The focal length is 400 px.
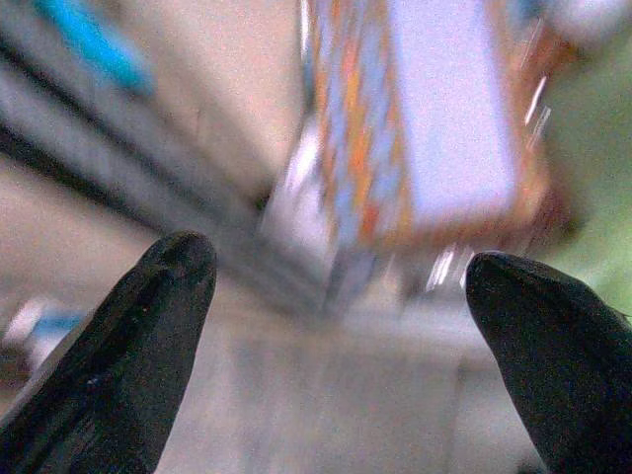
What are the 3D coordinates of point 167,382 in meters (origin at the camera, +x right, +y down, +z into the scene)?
(-0.028, 0.027, 0.075)

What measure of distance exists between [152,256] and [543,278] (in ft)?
0.25

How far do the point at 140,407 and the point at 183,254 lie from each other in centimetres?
3.1

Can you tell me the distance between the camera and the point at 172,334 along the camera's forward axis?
75mm

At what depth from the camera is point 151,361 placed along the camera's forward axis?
67 millimetres

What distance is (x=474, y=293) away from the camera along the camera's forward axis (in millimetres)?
102

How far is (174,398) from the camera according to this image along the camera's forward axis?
79 millimetres

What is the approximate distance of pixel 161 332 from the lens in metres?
0.07

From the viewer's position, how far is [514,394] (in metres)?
0.09

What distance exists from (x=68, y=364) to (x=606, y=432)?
0.08m

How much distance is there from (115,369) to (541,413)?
0.07 m

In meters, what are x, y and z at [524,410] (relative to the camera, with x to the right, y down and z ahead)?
(0.042, 0.035, 0.081)

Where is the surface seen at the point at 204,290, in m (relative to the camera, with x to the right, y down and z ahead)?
(-0.027, 0.013, 0.097)

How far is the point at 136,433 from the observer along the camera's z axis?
65 mm

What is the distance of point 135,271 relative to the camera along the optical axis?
0.248 ft

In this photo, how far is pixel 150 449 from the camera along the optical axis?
0.07 metres

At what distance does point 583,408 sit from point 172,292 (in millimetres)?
71
